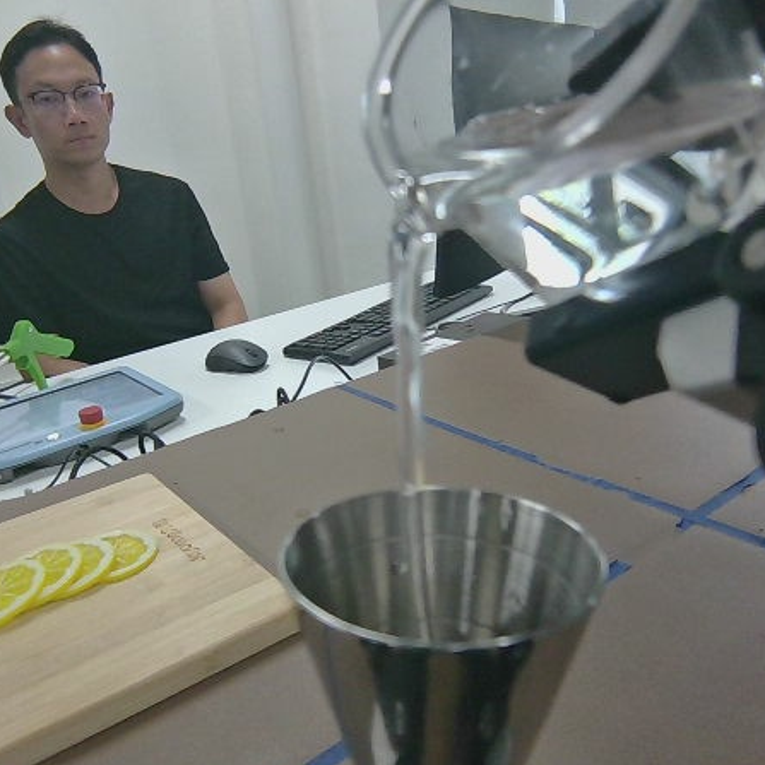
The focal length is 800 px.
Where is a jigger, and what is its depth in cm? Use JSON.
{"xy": [445, 601], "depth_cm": 16.8}
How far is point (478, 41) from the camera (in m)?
0.12
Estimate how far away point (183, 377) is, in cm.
124.4
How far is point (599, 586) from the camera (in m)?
0.15
